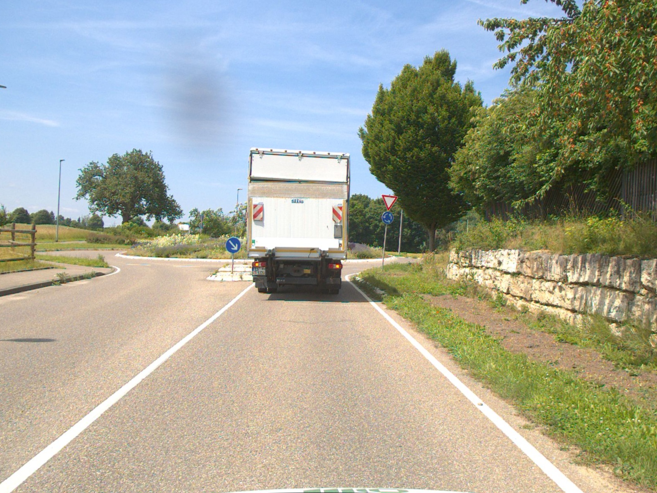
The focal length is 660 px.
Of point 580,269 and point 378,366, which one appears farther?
point 580,269

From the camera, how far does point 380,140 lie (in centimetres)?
3325

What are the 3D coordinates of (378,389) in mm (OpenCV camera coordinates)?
(514, 1405, 6846)

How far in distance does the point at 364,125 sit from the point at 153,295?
2030 centimetres

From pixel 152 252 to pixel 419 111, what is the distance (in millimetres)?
22713

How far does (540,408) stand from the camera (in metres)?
6.18

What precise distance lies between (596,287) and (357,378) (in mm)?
6181

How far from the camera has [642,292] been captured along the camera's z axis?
32.9 feet

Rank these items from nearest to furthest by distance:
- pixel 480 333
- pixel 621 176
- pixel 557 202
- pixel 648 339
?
1. pixel 648 339
2. pixel 480 333
3. pixel 621 176
4. pixel 557 202

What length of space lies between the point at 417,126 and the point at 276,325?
22.1 m

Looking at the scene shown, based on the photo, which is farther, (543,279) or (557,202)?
(557,202)

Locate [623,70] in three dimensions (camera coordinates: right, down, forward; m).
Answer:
(3.43, -1.95, 7.74)

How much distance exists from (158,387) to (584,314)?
7.40 metres

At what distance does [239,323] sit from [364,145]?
24.2 meters

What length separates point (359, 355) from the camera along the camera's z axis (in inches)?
346

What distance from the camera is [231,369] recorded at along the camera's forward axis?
7.68m

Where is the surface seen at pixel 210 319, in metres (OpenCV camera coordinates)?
(-2.24, 1.30, 12.49)

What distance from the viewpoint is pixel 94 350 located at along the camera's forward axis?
865cm

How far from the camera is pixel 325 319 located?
508 inches

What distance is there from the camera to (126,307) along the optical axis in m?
14.1

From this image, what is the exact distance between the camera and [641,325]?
31.5 ft

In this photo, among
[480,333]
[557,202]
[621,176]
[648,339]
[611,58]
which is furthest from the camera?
[557,202]
